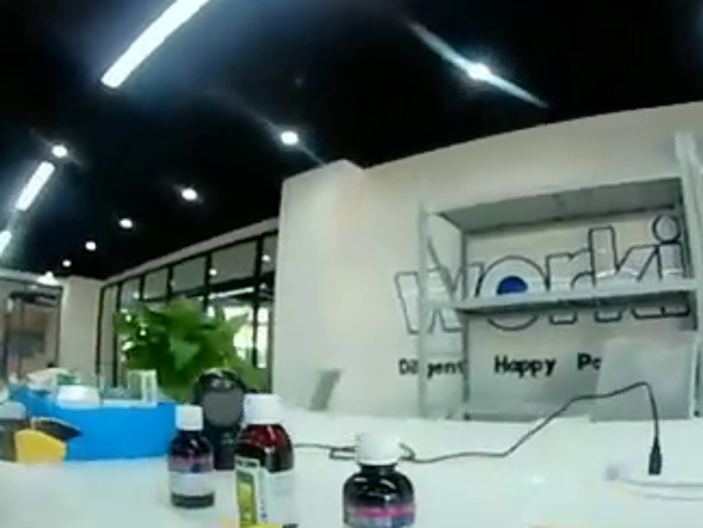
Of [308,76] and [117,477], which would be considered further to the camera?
[308,76]

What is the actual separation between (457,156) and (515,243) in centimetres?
85.4

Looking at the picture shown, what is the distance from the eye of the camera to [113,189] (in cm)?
461.9

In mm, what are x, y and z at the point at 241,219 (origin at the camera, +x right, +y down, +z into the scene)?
(-1309, -535, 5308)

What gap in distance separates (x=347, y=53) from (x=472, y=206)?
1.296 m

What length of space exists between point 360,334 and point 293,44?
213.3 centimetres

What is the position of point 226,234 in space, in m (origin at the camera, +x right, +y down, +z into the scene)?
(-1.601, -0.389, 5.691)

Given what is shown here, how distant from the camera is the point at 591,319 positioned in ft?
7.936

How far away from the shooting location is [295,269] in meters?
3.850

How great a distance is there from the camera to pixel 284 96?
3.240 meters

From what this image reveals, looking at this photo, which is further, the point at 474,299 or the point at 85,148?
the point at 85,148

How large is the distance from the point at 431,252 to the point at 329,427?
5.984 ft

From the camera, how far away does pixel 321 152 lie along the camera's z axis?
3865mm

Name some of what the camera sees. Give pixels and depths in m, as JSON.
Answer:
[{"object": "bottle", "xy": [379, 520], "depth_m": 0.247}]

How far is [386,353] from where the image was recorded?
10.742ft

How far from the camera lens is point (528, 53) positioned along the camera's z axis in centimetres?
250.3

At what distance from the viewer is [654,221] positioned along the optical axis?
2.281 meters

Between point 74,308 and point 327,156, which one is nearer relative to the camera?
point 327,156
